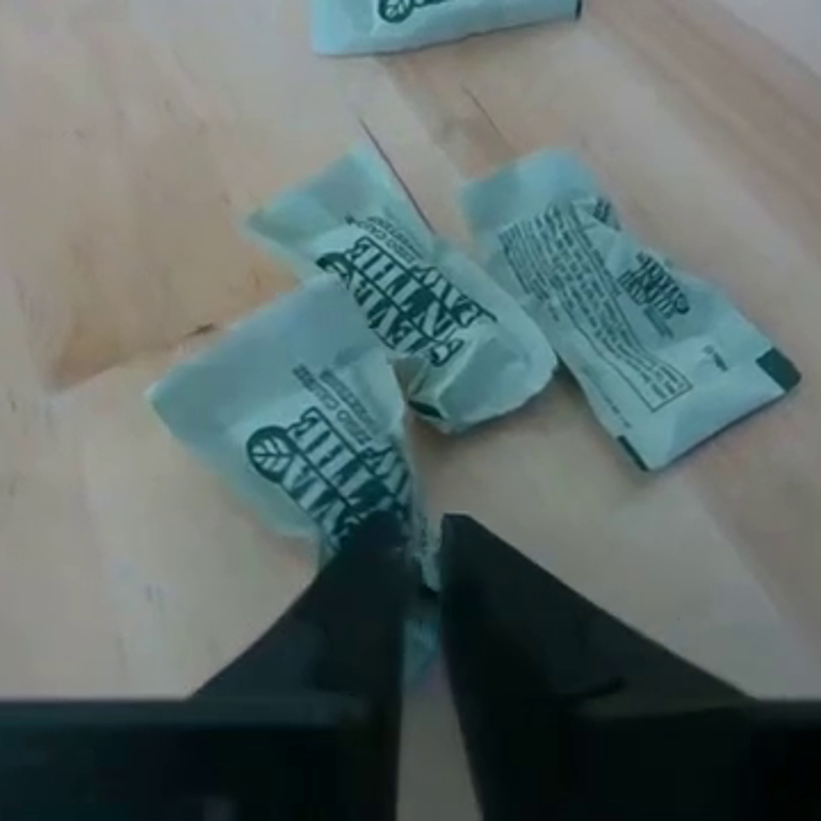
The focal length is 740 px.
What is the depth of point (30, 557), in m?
0.119
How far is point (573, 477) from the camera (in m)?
0.115
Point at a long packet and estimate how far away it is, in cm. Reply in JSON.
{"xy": [281, 407], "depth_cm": 11.3}
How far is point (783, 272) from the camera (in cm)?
12.8
